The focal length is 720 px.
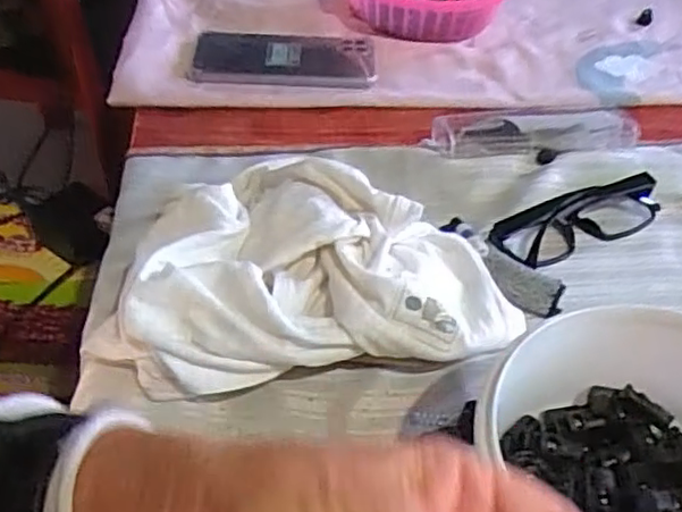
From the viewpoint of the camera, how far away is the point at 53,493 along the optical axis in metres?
0.239

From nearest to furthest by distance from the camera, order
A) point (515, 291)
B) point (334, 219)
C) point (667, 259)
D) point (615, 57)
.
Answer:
point (334, 219) → point (515, 291) → point (667, 259) → point (615, 57)

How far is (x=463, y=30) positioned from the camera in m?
0.763

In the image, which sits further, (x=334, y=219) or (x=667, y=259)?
(x=667, y=259)

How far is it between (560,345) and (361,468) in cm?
17.9

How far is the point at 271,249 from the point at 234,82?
0.308m

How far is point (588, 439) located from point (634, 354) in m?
0.049

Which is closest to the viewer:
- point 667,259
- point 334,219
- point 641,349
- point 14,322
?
point 641,349

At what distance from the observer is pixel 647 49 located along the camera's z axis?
75.7 cm

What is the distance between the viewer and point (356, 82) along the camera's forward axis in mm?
647

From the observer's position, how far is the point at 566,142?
0.568 meters

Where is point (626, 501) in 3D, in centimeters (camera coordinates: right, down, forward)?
(12.6, 10.8, 31.6)

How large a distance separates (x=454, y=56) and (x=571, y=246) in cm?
30.3

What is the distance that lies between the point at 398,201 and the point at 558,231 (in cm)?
13.7

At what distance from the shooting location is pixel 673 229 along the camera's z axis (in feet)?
1.694

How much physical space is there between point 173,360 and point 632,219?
0.344m

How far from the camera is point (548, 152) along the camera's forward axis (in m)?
0.560

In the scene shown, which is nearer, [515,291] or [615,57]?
[515,291]

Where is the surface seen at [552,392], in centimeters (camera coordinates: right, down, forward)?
(11.0, 7.1, 37.4)

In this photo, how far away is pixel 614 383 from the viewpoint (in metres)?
0.375

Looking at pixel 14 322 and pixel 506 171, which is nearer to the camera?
pixel 506 171

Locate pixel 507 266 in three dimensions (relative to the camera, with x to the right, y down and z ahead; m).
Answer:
(0.107, 0.007, 0.462)

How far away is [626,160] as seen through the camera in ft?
1.801
